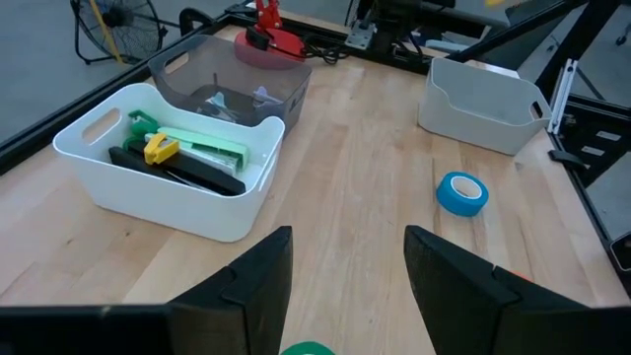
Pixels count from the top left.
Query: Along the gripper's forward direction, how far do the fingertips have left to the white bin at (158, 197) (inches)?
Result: The white bin at (158, 197): 7.0 inches.
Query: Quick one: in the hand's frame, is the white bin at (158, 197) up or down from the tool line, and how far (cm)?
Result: Move 6.2 centimeters down.
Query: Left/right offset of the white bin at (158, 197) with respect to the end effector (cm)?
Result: 16.1 centimeters left.
